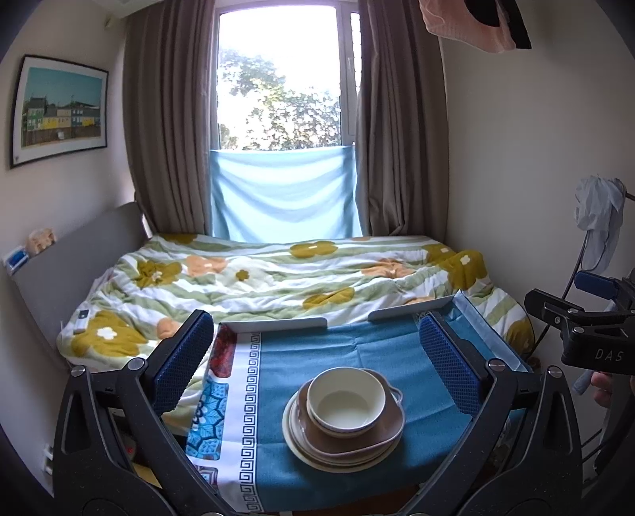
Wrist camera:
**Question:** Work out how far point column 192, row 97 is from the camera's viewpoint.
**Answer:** 115.4 cm

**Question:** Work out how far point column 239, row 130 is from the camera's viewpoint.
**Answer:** 147.8 cm

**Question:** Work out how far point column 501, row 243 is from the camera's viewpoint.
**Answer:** 103.7 cm

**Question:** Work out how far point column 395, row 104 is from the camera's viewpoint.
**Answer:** 127.3 cm

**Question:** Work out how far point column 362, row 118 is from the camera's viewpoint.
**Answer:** 138.1 cm

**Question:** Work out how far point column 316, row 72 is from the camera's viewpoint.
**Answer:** 139.1 cm

